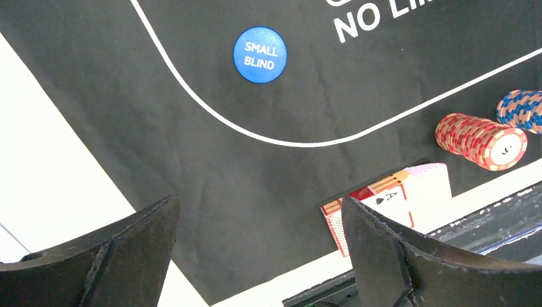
Q: Estimate the blue button's real width, not how big it looks in the image. Use a full sentence.
A: The real width of the blue button is roughly 1.9 inches.
